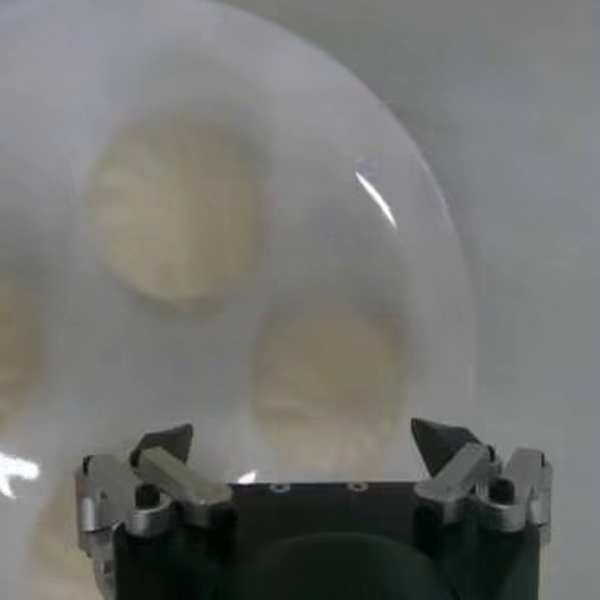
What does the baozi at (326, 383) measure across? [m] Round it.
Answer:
around 0.08 m
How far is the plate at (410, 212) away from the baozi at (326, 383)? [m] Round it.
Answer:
around 0.10 m
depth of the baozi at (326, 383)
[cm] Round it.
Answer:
around 27 cm
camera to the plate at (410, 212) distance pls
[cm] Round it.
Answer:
around 28 cm
